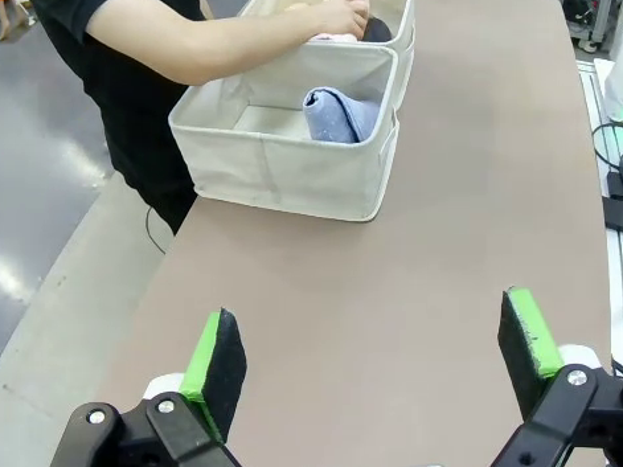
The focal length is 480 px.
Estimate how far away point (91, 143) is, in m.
2.23
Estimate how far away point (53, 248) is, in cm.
179.6
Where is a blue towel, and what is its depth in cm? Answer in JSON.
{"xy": [337, 118], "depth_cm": 56.3}
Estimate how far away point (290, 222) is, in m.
0.66
